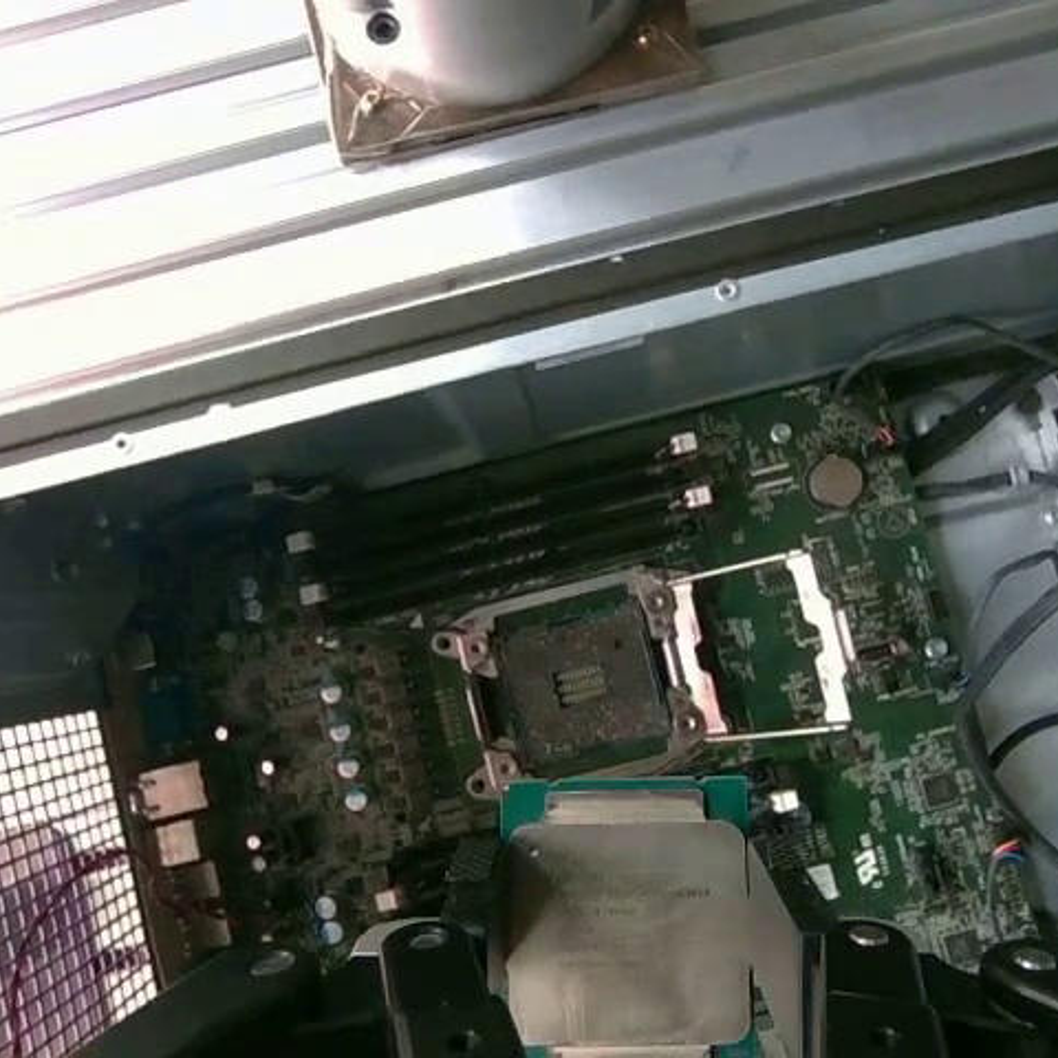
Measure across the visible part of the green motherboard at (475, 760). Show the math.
True size ≈ 28.7 cm
Opposite edges: (206, 816), (957, 661)
Apparent size = √((957 − 206)² + (816 − 661)²) = 767 px
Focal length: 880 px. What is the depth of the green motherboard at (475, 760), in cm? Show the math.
Depth = focal length × true size ÷ apparent size = 880 × 28.7 ÷ 767 = 32.9 cm
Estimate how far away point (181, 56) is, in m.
0.381
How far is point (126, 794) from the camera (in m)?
0.304
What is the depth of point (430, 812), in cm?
33.2
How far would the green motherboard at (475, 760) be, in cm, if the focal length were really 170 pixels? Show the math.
Depth = focal length × true size ÷ apparent size = 170 × 28.7 ÷ 767 = 6.4 cm
